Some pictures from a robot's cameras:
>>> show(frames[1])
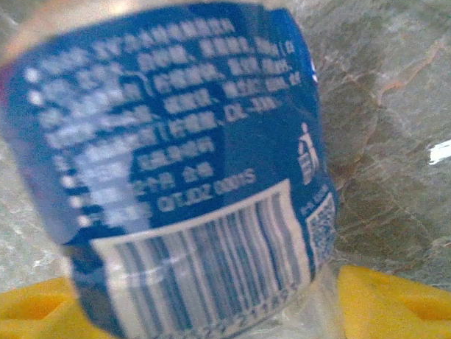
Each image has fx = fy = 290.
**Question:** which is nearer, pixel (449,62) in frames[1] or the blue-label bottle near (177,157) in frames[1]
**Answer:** blue-label bottle near (177,157) in frames[1]

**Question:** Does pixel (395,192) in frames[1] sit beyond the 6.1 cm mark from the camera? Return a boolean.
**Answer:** true

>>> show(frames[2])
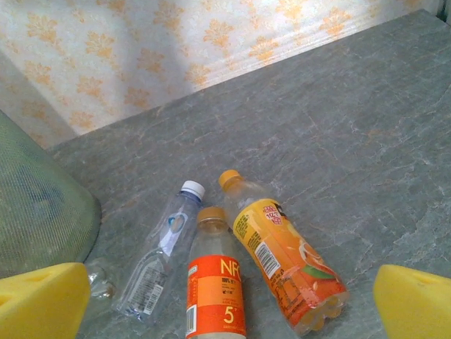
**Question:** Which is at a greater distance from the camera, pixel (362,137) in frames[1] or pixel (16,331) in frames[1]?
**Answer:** pixel (362,137) in frames[1]

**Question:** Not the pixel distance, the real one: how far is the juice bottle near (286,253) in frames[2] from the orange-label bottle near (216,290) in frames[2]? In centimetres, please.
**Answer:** 7.8

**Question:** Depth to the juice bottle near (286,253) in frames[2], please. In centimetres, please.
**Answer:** 27.3

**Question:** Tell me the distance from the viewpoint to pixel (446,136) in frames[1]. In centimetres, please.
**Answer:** 7.7

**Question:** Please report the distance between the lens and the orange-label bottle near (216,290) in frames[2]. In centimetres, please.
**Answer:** 27.9

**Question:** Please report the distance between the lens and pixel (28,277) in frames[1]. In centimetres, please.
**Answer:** 16.9

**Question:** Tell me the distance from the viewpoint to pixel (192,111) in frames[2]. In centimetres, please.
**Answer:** 58.2

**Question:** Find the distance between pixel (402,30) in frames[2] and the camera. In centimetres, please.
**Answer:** 50.9

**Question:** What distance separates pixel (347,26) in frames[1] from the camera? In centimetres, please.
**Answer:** 7.5

